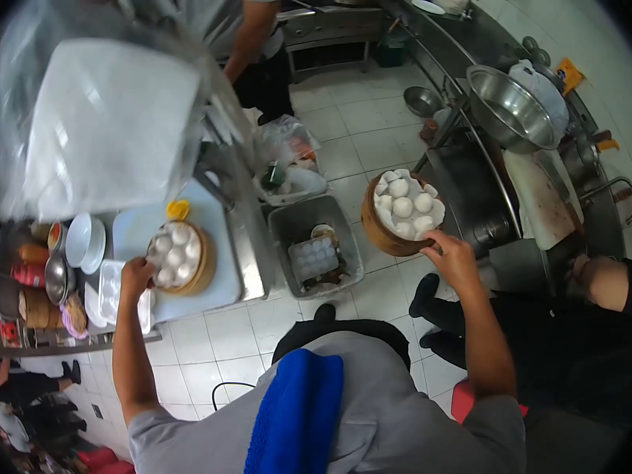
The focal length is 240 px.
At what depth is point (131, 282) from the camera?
0.364m

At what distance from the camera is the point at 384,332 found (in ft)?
2.667

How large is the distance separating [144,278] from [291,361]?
0.360 metres

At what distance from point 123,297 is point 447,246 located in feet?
1.912

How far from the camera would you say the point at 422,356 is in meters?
1.200

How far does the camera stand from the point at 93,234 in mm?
514

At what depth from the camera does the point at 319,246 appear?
1141mm

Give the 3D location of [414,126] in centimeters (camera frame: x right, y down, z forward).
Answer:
(71.0, -79.3, 151.1)

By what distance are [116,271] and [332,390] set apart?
636mm

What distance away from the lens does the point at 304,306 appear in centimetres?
130.3

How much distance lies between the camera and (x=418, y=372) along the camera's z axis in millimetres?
1194

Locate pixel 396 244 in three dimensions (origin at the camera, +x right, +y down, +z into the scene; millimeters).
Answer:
(142, 13, 411)

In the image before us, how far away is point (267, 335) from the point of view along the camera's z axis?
4.162 feet

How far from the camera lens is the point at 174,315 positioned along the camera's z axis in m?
0.509

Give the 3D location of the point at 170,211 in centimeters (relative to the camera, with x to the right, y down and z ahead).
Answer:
(-37.0, -6.8, 54.1)

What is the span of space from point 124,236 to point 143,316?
0.846 ft

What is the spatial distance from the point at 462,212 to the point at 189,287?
3.703 ft

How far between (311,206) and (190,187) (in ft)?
1.687
